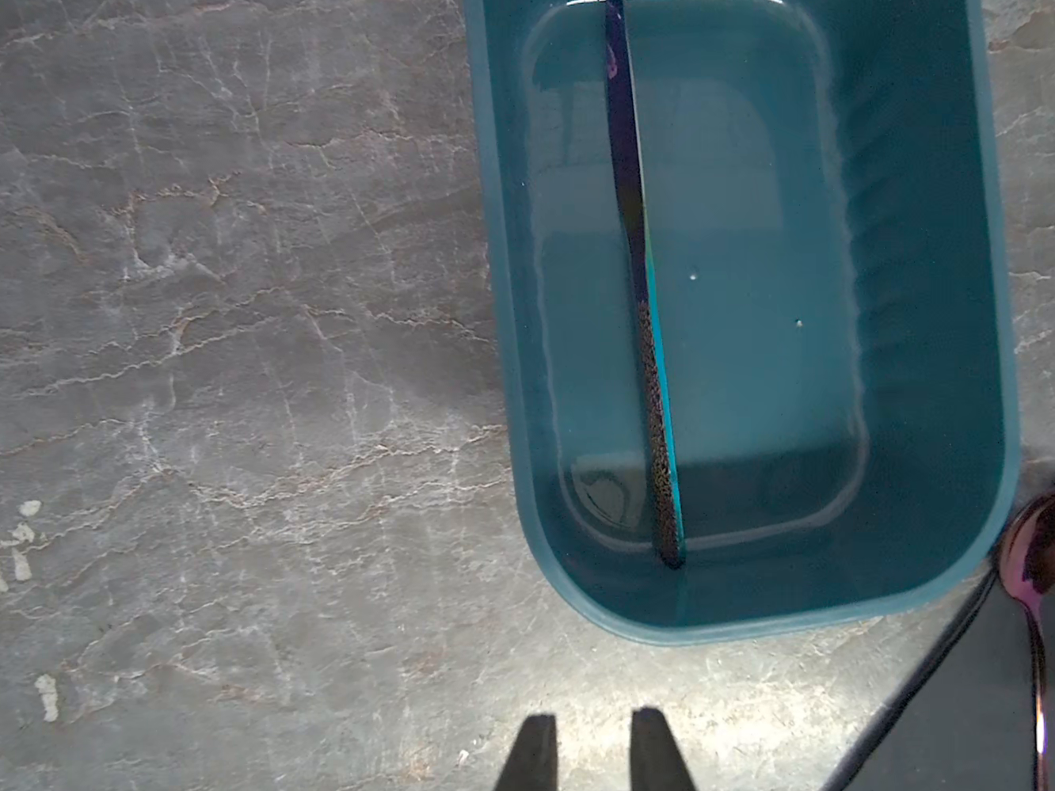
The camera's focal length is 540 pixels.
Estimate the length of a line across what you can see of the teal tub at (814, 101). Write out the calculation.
True size ≈ 16.2 cm
Opposite edges: (497, 316), (1004, 267)
Size in pixels = √((1004 - 497)² + (316 - 267)²) = 509 px
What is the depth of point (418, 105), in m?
0.219
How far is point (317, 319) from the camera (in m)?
0.216
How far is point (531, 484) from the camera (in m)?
0.158
